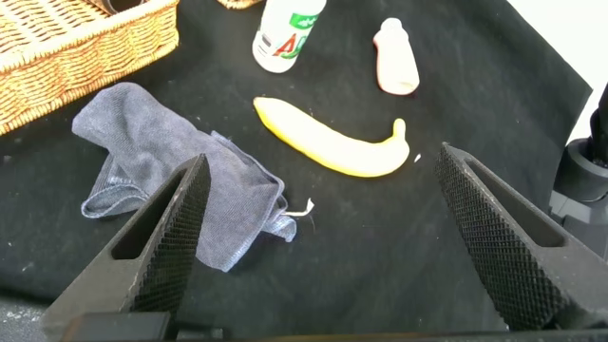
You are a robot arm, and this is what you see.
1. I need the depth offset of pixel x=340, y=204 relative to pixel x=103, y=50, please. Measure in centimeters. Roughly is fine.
7 cm farther.
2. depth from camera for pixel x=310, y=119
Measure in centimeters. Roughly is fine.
Somewhere near 31 cm.
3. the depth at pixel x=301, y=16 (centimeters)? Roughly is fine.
28 cm from the camera.
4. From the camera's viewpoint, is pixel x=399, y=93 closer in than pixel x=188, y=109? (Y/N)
N
